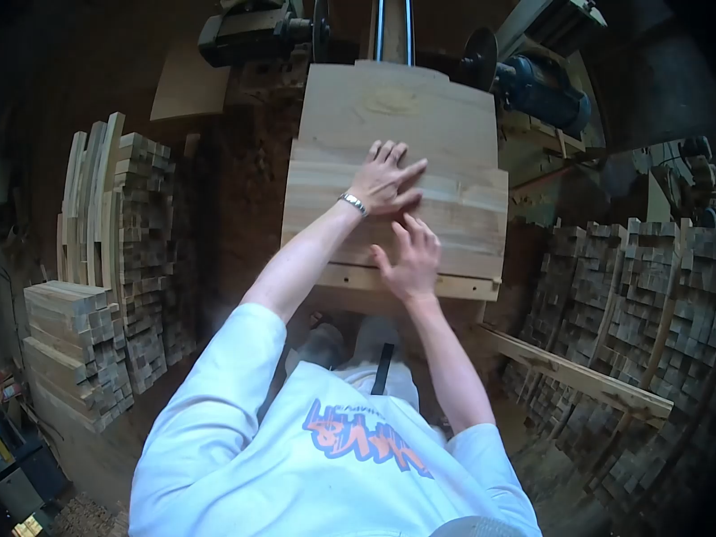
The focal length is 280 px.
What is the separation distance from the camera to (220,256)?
124.8cm

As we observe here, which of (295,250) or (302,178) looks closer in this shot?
(295,250)

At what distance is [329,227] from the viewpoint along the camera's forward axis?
1.276ft

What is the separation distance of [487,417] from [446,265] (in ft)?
0.978

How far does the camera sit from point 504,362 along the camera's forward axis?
4.053 feet

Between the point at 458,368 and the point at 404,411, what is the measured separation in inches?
4.22

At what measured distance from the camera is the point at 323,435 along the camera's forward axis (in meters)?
0.244

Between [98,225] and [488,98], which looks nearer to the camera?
[488,98]

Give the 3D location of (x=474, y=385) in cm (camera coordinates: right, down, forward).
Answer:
(18.2, 17.8, 36.9)

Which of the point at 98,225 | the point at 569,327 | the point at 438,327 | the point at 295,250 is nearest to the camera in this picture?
the point at 295,250

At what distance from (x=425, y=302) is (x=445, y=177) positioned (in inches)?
9.72

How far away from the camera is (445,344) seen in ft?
1.365

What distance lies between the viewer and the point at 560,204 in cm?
115.9

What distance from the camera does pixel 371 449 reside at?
240 millimetres

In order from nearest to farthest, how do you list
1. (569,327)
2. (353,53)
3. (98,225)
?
(98,225), (353,53), (569,327)

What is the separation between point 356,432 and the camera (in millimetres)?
260

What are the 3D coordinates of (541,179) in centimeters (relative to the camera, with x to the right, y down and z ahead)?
(111.2, -52.9, 131.7)

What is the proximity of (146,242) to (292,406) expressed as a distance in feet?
2.885

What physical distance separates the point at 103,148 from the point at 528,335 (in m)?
1.970

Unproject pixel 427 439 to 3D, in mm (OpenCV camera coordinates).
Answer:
(99, 233, 315)

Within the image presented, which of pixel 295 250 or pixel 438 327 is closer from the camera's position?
pixel 295 250

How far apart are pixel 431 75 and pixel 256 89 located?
26.44 inches

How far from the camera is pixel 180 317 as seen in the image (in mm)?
1035
